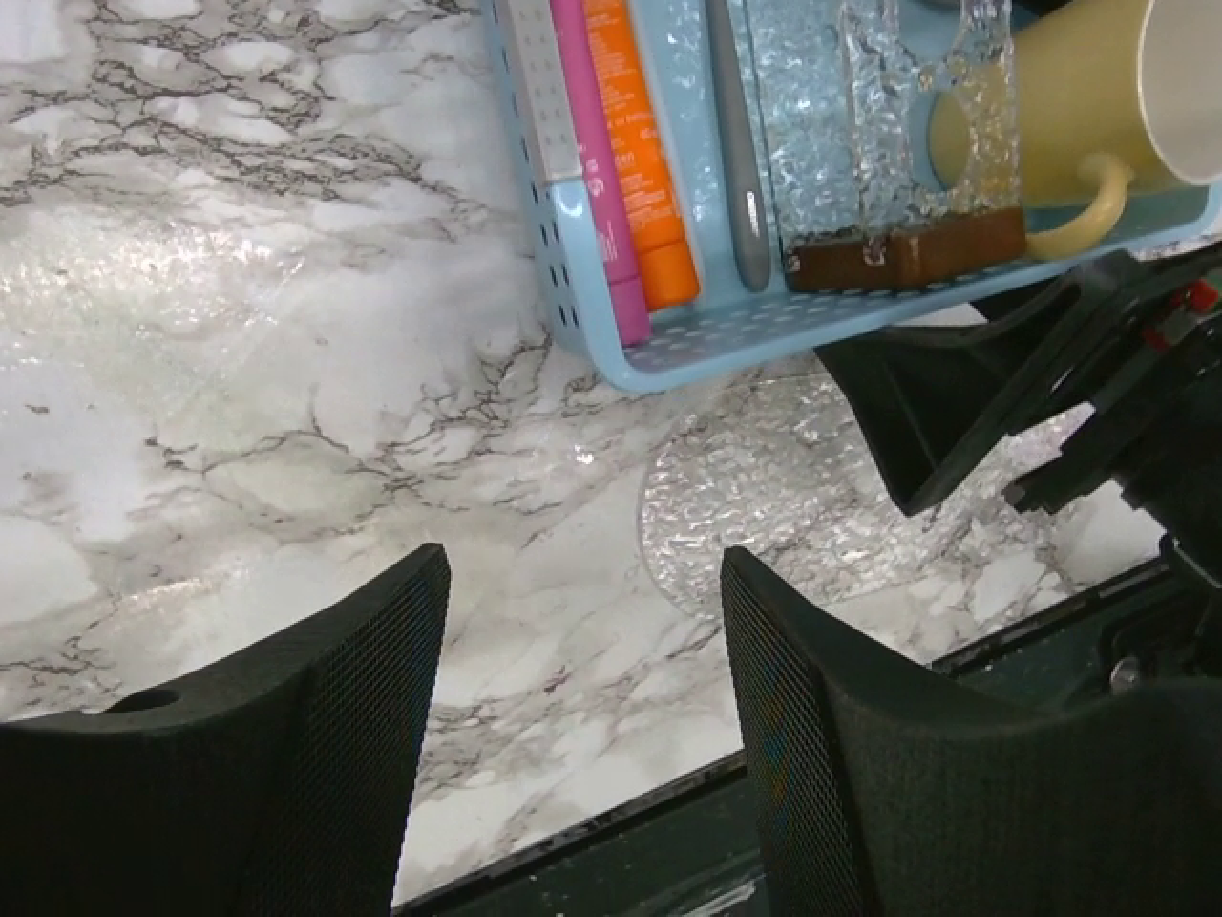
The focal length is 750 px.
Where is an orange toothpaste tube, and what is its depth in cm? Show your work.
Pixel: (638, 165)
Opposite edges: (614, 157), (661, 145)
Size in the image = sqrt((661 - 614)^2 + (157 - 145)^2) = 49 px
True size: about 1.7 cm
Depth = focal length * true size / size in the image = 750 * 1.7 / 49 = 26.0 cm
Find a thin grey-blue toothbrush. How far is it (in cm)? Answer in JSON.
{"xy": [736, 144], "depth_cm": 28.6}
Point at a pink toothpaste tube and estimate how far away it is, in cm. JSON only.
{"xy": [590, 136], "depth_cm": 24.7}
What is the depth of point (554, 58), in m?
0.20
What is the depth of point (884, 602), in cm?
39.9
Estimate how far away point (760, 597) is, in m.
0.11
